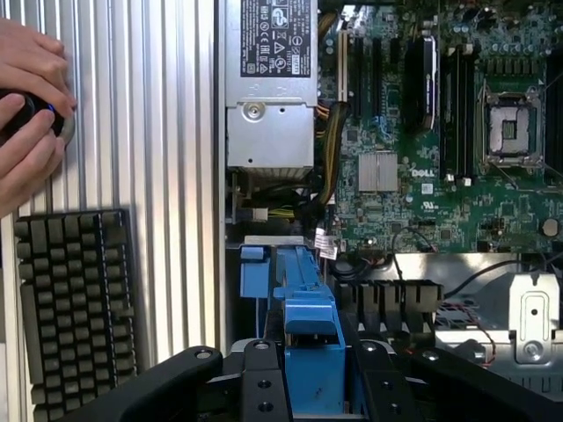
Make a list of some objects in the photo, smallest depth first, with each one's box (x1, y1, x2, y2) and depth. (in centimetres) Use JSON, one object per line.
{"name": "silver power supply", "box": [226, 0, 318, 179], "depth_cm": 24.7}
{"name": "black keyboard", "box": [14, 210, 137, 422], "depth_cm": 38.5}
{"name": "silver heatsink", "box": [358, 151, 398, 193], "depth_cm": 39.2}
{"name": "green motherboard", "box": [319, 1, 563, 252], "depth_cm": 40.1}

